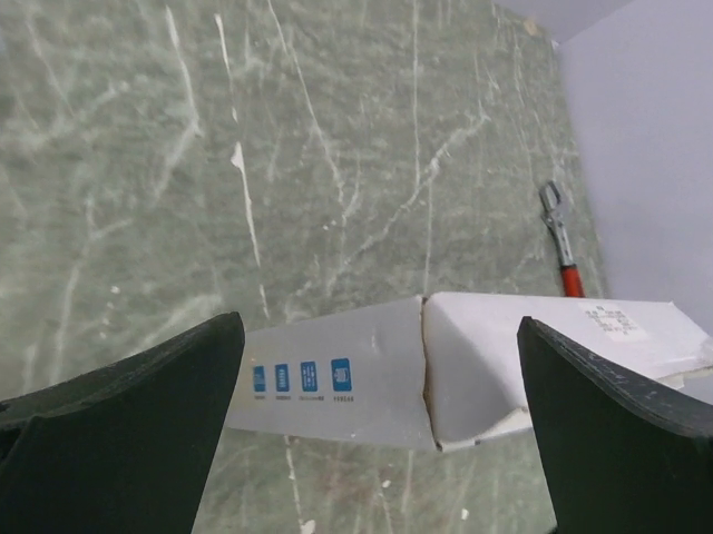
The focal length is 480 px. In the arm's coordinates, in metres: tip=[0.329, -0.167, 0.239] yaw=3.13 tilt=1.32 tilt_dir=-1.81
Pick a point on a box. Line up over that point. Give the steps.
Box: at (394, 373)
Spot straight below the gripper: (152, 383)
Offset right in the picture ≈ 0.039 m
Offset up in the picture ≈ -0.007 m (as if seen from straight overhead; perspective puts the point's pixel above the landing spot)
Picture right, in the arm's axes = (cos(yaw), sin(yaw)) = (cos(3.13), sin(3.13)) = (-1.000, 0.012)
Picture up, in the arm's axes = (-sin(yaw), cos(yaw)) = (-0.012, -1.000)
Move = offset right × picture right + offset up × picture up = 0.039 × (-1.000, 0.012) + (-0.007) × (-0.012, -1.000) = (-0.039, 0.007) m
Goal = tip + move = (0.329, -0.167) + (-0.039, 0.007) = (0.290, -0.160) m
Length of the move = √((-0.039)² + 0.007²) = 0.040 m
Lined up before the move (within 0.02 m)? 0.040 ≥ 0.02, so no
